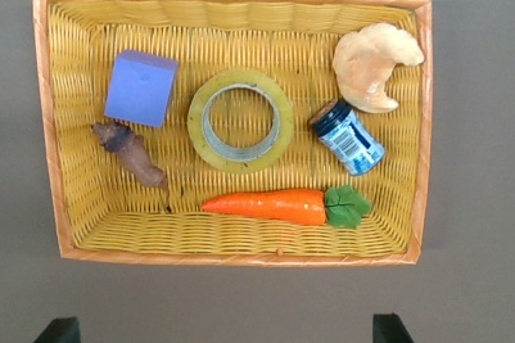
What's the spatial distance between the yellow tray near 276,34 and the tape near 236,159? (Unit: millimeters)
146
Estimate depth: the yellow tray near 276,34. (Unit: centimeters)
55.1
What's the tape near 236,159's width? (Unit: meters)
0.109
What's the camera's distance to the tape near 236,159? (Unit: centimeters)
53.6
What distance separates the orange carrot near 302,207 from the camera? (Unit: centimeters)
56.2
